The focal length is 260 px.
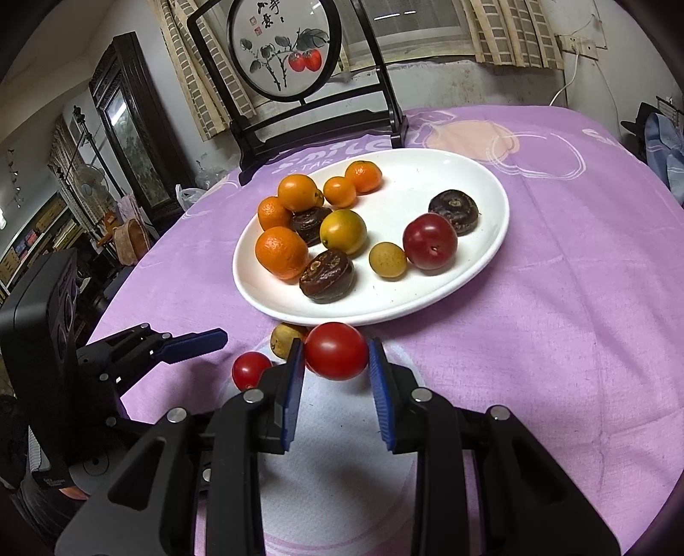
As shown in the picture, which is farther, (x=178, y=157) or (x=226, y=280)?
(x=178, y=157)

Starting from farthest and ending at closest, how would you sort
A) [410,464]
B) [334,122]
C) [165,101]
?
1. [165,101]
2. [334,122]
3. [410,464]

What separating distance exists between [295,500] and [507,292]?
7.38 inches

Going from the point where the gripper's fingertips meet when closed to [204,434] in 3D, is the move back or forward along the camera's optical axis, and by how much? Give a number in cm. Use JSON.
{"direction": "back", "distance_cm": 6.6}

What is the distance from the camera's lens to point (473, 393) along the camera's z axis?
4.75 inches

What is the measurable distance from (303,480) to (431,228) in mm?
173

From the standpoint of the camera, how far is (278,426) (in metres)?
0.070

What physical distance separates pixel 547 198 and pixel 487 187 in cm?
7.7

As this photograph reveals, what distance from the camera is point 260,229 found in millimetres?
280

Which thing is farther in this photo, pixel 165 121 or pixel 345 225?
pixel 165 121

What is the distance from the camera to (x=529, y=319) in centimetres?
13.5

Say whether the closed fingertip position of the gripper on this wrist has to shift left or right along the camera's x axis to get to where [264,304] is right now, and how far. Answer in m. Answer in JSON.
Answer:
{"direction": "left", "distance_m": 0.053}

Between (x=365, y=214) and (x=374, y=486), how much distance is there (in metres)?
0.238

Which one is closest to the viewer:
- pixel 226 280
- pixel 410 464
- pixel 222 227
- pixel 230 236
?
pixel 410 464

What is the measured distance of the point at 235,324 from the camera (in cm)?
22.5

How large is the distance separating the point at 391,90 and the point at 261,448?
1.631 ft

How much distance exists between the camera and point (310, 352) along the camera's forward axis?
122 mm

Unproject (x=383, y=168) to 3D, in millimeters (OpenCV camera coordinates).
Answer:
(56, -138, 305)

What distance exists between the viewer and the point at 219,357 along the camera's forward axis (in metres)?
0.203

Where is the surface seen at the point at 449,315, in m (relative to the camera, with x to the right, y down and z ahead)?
(0.073, 0.024, 0.161)

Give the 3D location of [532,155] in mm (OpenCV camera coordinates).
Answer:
(251, -160, 243)

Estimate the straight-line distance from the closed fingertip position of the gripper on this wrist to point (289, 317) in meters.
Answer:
0.045

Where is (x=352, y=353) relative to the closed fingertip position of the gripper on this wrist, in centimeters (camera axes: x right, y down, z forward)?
(0.5, -0.2, -1.1)

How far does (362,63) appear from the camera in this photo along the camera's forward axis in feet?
2.580

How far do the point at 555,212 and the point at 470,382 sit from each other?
0.183 m

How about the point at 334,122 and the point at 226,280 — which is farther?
the point at 334,122

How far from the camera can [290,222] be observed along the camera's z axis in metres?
0.260
